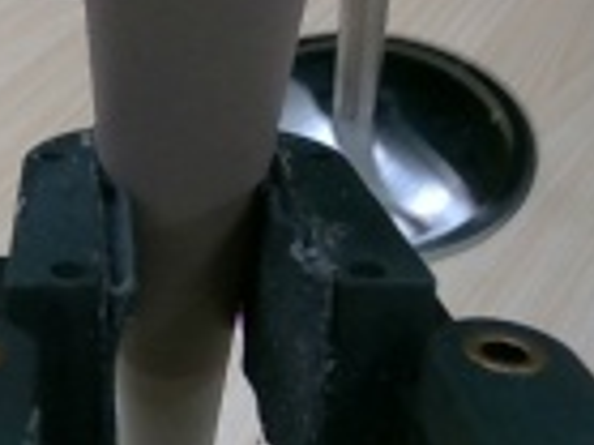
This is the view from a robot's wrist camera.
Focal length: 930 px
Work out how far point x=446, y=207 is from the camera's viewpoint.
40.0 cm or so.
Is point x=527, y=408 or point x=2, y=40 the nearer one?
Point x=527, y=408.
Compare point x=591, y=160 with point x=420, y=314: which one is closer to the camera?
Point x=420, y=314 is nearer the lens.
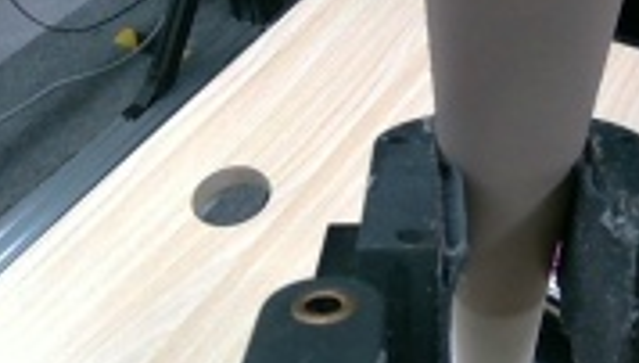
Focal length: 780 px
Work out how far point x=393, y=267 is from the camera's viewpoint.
7.8 cm or so.
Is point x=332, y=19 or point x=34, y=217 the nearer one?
Point x=332, y=19.
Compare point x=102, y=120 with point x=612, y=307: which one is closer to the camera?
Point x=612, y=307 is nearer the lens.
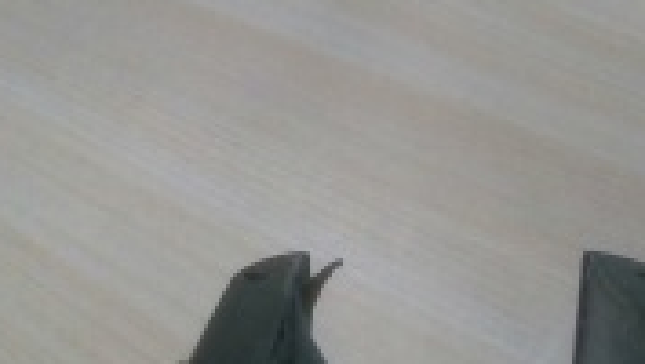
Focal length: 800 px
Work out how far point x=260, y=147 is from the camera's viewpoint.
21.5 cm or so.
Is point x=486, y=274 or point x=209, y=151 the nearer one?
Point x=486, y=274.
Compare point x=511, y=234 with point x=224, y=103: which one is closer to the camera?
Point x=511, y=234 is nearer the lens.
